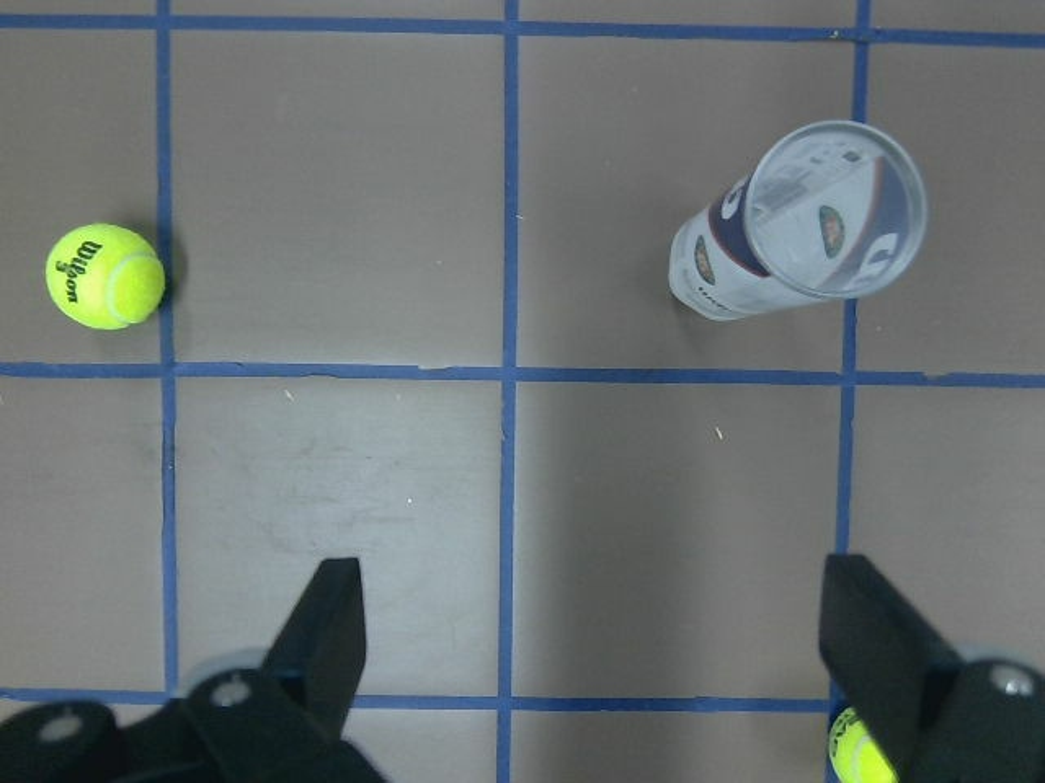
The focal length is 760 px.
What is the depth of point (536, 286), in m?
0.529
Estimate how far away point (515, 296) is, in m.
0.529
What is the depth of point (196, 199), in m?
0.521
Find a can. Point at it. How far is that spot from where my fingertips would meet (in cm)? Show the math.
Where the fingertips would meet: at (591, 574), depth: about 15.9 cm
Can: at (825, 224), depth: about 37.3 cm
Ahead = object depth - fingertip depth = 37.3 - 15.9 = 21.4 cm
Right of the fingertips: about 13.0 cm
Down from the fingertips: about -11.9 cm
Straight-line distance = sqrt(ahead^2 + right^2 + down^2) = sqrt(21.4^2 + 13.0^2 + (-11.9)^2) = 27.7 cm
